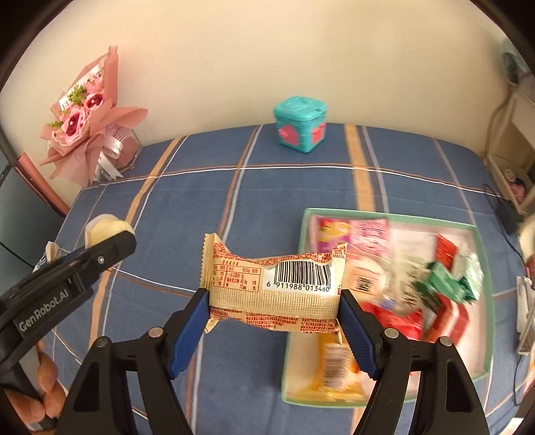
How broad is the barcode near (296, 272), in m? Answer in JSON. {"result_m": 0.013}
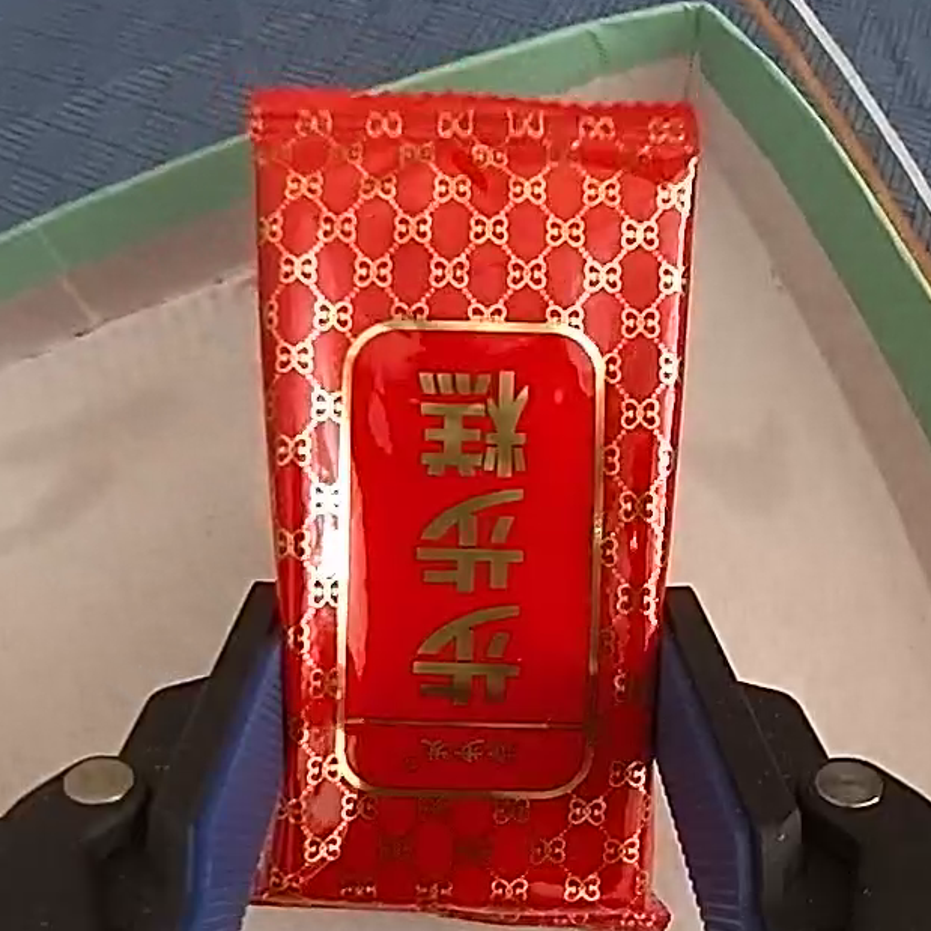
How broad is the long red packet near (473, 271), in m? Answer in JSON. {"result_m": 0.045}
